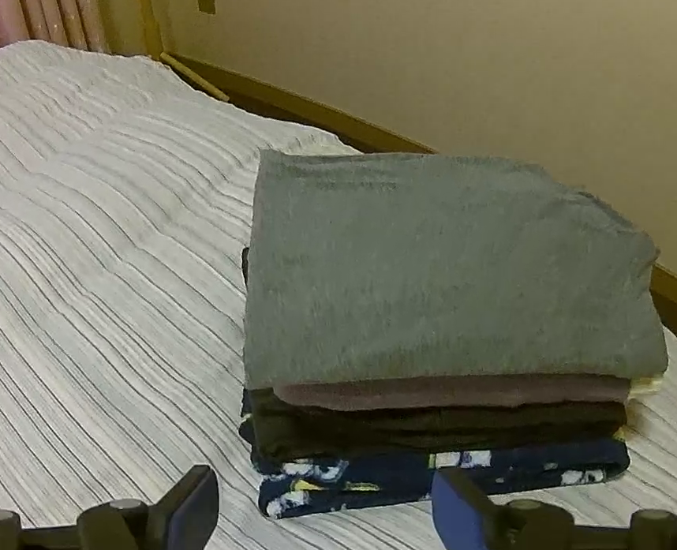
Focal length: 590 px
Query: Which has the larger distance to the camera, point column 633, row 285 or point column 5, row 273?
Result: point column 5, row 273
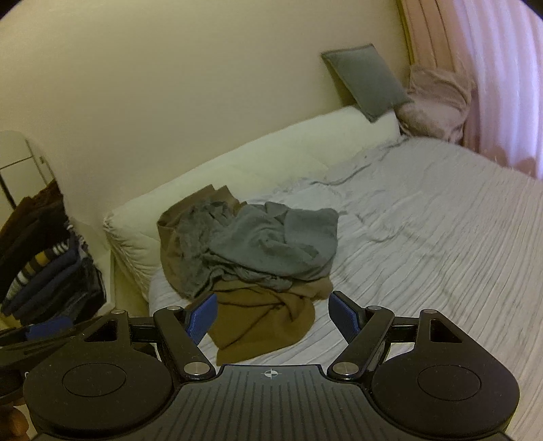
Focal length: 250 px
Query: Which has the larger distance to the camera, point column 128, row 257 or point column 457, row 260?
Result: point column 128, row 257
